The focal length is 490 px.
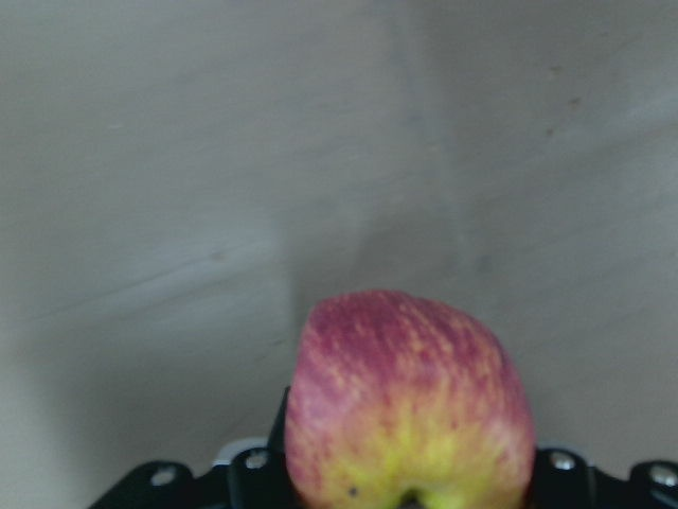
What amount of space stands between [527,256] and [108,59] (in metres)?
0.151

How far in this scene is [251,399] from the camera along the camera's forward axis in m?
0.167

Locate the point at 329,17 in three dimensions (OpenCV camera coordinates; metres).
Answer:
(-0.004, -0.076, 0.157)

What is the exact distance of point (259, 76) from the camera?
0.158m

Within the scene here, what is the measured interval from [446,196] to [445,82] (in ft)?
0.123

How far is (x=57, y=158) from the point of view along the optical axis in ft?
0.514

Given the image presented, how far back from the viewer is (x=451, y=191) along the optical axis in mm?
164

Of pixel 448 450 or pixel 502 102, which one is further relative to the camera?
pixel 502 102

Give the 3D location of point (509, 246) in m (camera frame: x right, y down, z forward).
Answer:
(0.056, -0.002, 0.167)

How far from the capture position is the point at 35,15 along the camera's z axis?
15.2cm

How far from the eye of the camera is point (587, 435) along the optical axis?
0.174 meters

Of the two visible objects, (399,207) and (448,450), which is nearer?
(448,450)

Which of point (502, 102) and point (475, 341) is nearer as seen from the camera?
point (475, 341)

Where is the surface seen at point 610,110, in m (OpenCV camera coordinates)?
(0.090, -0.048, 0.165)

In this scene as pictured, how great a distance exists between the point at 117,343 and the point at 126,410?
0.024m

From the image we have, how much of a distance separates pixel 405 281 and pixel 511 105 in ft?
0.224

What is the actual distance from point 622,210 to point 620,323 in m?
0.040

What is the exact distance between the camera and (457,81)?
161mm

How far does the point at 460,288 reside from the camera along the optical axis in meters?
0.168

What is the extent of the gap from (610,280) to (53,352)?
19.1 cm

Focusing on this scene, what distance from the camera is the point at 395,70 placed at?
160 mm
